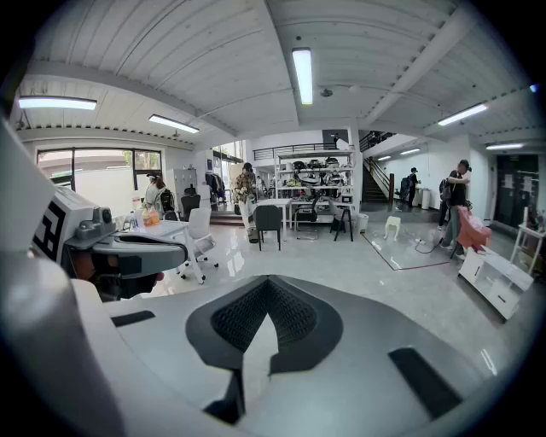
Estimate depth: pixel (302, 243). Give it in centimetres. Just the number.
237.2
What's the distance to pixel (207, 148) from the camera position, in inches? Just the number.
157.2
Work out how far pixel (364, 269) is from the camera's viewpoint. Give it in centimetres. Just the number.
143.7
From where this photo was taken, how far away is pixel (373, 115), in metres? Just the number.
2.121
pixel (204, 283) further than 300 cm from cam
No
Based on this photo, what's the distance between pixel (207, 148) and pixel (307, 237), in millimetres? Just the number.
4371
